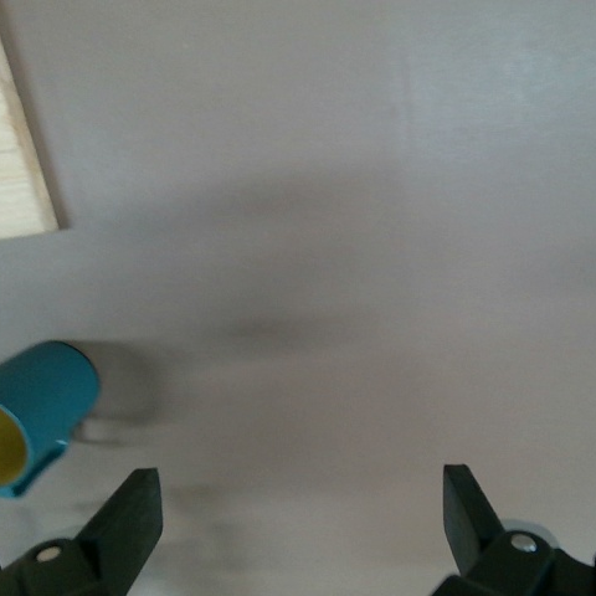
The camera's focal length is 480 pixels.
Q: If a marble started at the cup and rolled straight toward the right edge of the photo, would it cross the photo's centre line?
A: yes
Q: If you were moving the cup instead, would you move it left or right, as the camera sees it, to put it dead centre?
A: right
